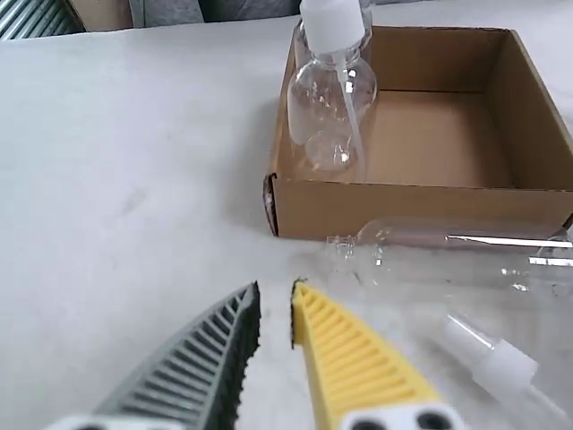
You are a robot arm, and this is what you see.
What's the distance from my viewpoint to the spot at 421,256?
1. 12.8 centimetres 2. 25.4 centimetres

2. 25.4 centimetres

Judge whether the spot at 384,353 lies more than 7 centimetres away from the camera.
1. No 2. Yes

2. Yes

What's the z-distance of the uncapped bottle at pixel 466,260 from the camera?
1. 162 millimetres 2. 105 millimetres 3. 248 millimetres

3. 248 millimetres

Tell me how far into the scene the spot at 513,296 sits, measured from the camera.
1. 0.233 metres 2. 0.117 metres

1. 0.233 metres

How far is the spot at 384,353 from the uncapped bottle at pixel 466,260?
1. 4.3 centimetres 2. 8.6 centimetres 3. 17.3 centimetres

3. 17.3 centimetres

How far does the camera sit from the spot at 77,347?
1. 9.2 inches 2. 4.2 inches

1. 9.2 inches

